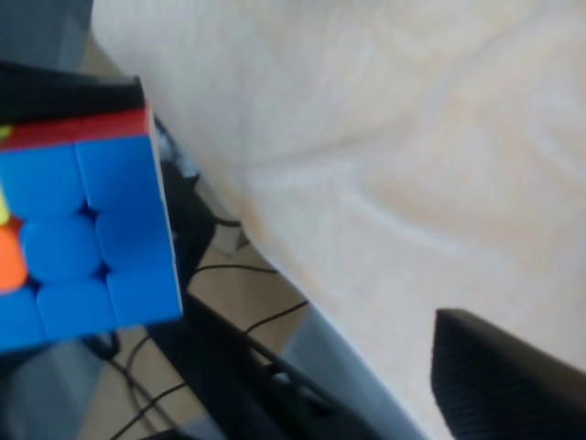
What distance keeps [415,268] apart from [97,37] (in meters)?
0.289

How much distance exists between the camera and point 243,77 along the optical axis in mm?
381

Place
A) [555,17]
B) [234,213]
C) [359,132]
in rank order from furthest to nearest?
[234,213], [359,132], [555,17]

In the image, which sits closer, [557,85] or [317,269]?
[557,85]

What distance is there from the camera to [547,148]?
310 mm

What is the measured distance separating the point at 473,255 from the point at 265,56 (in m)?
0.183

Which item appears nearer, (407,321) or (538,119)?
(538,119)

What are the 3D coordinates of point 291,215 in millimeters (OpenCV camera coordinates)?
(-5, -11, 400)

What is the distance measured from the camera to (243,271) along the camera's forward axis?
593 mm

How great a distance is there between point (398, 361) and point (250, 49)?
23.1cm

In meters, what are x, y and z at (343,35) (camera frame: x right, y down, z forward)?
(0.027, -0.119, 0.341)

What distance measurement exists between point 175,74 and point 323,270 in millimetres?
176

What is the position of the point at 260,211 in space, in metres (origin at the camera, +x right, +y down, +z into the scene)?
(-0.028, -0.015, 0.414)

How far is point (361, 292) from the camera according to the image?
0.387 metres

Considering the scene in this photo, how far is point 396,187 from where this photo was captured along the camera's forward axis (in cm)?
35.7

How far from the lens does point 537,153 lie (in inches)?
12.31

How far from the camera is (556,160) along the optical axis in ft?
1.009

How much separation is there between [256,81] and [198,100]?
0.052m

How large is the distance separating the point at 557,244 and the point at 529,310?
42 millimetres

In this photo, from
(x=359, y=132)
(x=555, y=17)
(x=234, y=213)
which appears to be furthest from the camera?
(x=234, y=213)

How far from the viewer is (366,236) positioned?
1.227 ft

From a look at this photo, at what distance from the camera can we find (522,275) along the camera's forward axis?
1.063 ft
